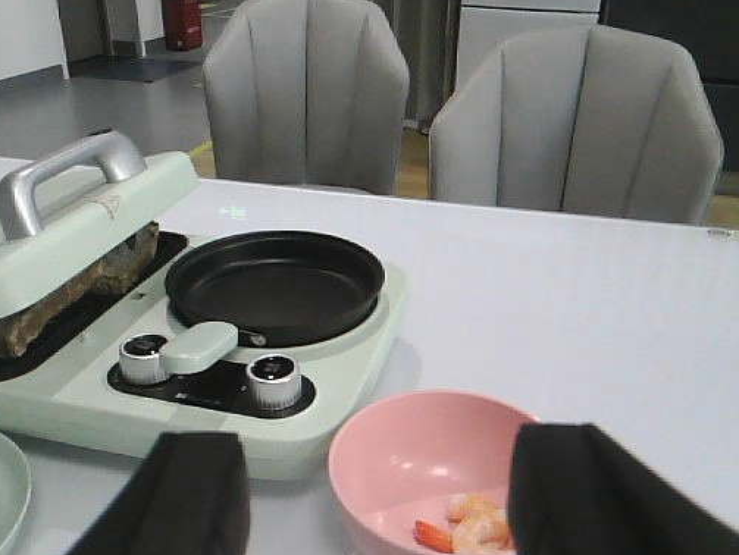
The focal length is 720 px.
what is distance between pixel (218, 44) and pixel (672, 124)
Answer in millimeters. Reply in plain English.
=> The Euclidean distance from pixel (218, 44) to pixel (672, 124) measures 1021mm.
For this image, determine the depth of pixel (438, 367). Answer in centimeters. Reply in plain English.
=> The camera sees pixel (438, 367) at a depth of 57.7cm.
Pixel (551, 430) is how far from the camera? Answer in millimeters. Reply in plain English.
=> From the viewpoint of this photo, pixel (551, 430) is 109mm away.
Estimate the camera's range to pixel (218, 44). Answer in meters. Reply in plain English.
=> The distance from the camera to pixel (218, 44) is 1.686m.
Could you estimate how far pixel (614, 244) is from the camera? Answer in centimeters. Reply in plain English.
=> Pixel (614, 244) lies at roughly 80.9cm from the camera.
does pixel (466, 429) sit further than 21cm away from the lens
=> Yes.
